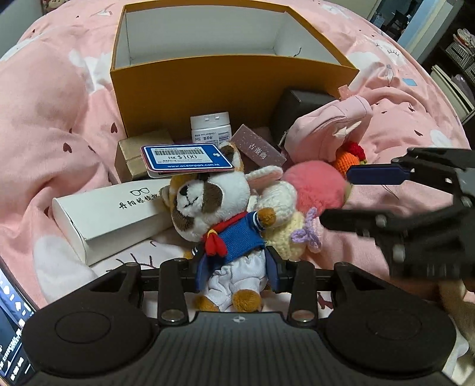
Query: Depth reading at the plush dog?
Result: Estimated at 151 mm.
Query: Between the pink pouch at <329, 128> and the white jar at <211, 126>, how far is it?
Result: It comes to 129 mm.
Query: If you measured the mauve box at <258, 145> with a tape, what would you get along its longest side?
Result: I'd guess 56 mm.
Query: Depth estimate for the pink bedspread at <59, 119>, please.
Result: 166 mm.
